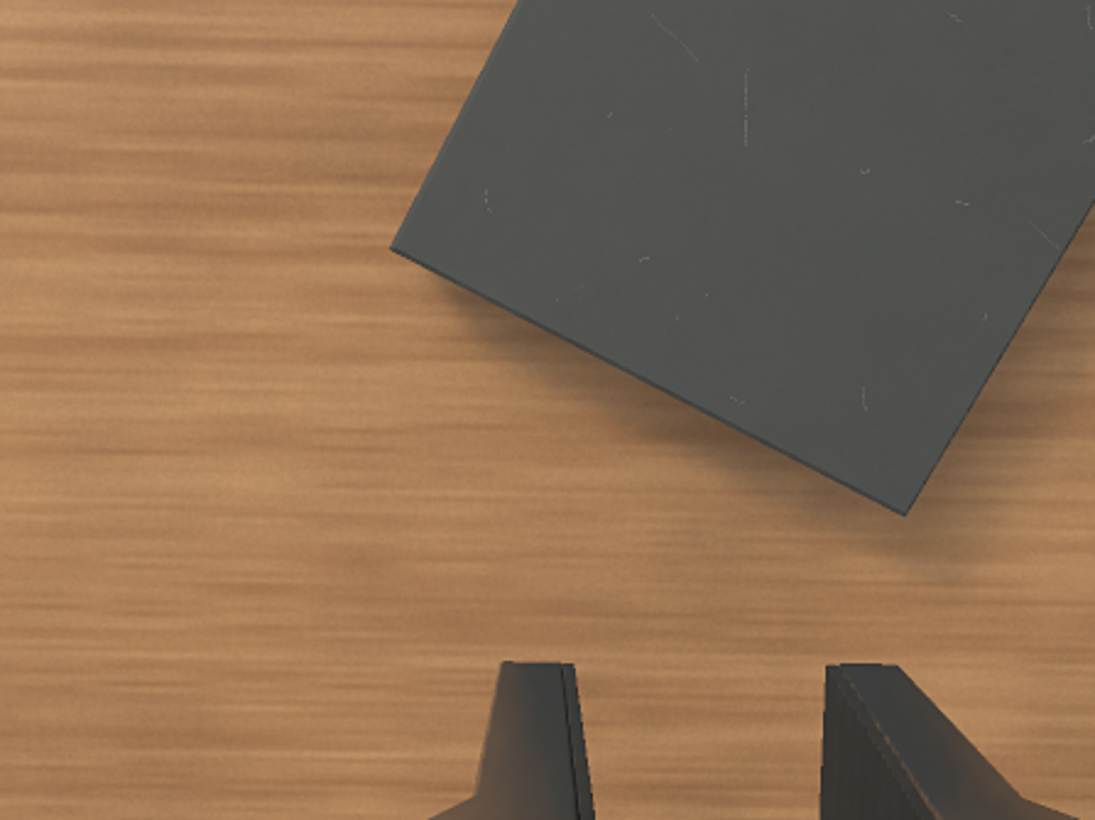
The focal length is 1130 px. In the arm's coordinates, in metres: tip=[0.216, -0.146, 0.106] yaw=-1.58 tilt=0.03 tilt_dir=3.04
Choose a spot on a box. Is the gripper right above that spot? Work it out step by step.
Box: at (794, 113)
Going straight down, the gripper lands at: (614, 467)
Error right in the image ≈ 0.021 m
Error up in the image ≈ 0.058 m
Image right, in the arm's axes = (cos(yaw), sin(yaw)) = (cos(-1.58), sin(-1.58)) = (-0.009, -1.000)
Image up, in the arm's axes = (-sin(yaw), cos(yaw)) = (1.000, -0.009)
Move = error right × image right + error up × image up = 0.021 × (-0.009, -1.000) + 0.058 × (1.000, -0.009) = (0.058, -0.022) m
Goal = tip + move = (0.216, -0.146) + (0.058, -0.022) = (0.274, -0.168) m
Length of the move = √(0.058² + (-0.022)²) = 0.062 m
Lined up (within 0.02 m)? 0.062 ≥ 0.02, so no
